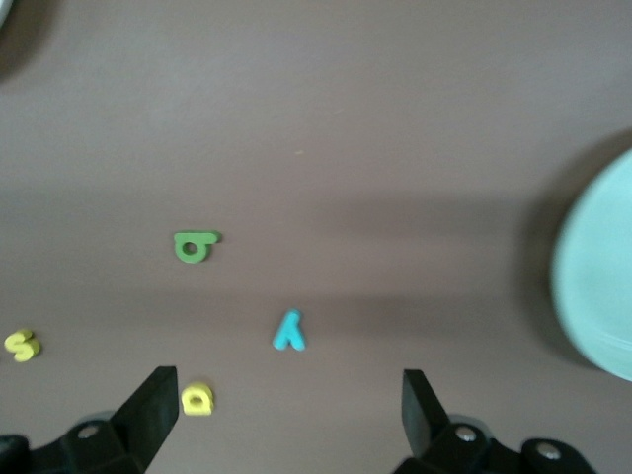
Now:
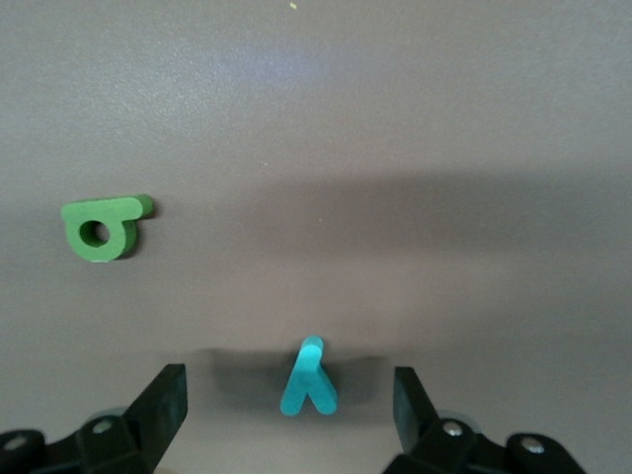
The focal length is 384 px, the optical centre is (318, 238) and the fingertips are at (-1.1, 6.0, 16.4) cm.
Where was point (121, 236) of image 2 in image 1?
[203, 251]
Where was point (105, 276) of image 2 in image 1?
[192, 270]
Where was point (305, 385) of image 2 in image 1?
[288, 334]
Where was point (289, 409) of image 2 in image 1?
[279, 346]
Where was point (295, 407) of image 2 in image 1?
[282, 345]
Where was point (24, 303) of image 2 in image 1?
[146, 281]
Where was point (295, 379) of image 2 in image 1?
[284, 330]
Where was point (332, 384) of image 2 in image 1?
[303, 334]
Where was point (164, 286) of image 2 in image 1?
[221, 277]
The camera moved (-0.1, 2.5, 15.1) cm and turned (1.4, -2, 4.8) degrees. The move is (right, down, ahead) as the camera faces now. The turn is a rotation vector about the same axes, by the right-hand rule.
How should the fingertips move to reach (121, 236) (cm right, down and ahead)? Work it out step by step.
Match in image 1: (203, 251)
Lens distortion: small
Without the rotation = (203, 251) rotated by (-1.4, 2, -4.8) degrees = (219, 269)
Parallax in x = 219 - 121 = 98 px
Pixels from centre = 219 - 318 = -99 px
Depth = (focal length * move right - pixels from centre * move ahead) / parallax = (384 * (-0.1) - (-99) * 15.1) / 98 = (-38.4 - (-1494.9)) / 98 = 1456.5 / 98 = 14.9 cm
Right of the camera = (x - centre x) * depth / focal length = (121 - 318) * 14.9 / 384 = -7.6 cm
Down from the camera = (y - centre y) * depth / focal length = (236 - 238) * 14.9 / 384 = -0.1 cm
From the fingertips = (right, down, depth) - fingertips = (-7.6, -0.1, 14.9) - (-1.1, 6.0, 16.4) = (-6.5, -6.1, -1.5) cm
If I closed now, would that point be between the fingertips? no
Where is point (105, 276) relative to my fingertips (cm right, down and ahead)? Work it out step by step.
Match in image 1: (192, 270)
Lens distortion: small
Without the rotation = (192, 270) rotated by (-1.4, 2, -4.8) degrees = (210, 289)
Parallax in x = 210 - 105 = 105 px
Pixels from centre = 210 - 318 = -108 px
Depth = (focal length * move right - pixels from centre * move ahead) / parallax = (384 * (-0.1) - (-108) * 15.1) / 105 = (-38.4 - (-1630.8)) / 105 = 1592.4 / 105 = 15.2 cm
Right of the camera = (x - centre x) * depth / focal length = (105 - 318) * 15.2 / 384 = -8.4 cm
Down from the camera = (y - centre y) * depth / focal length = (276 - 238) * 15.2 / 384 = 1.5 cm
From the fingertips = (right, down, depth) - fingertips = (-8.4, 1.5, 15.2) - (-1.1, 6.0, 16.4) = (-7.3, -4.5, -1.2) cm
If I closed now, would that point be between the fingertips? no
